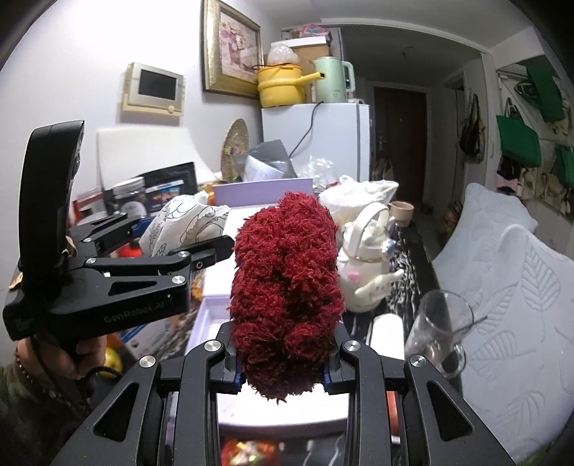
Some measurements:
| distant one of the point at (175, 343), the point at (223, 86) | the point at (223, 86) |
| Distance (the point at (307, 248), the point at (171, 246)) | 4 inches |
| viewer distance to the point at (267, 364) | 3 inches |
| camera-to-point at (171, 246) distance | 5 inches |
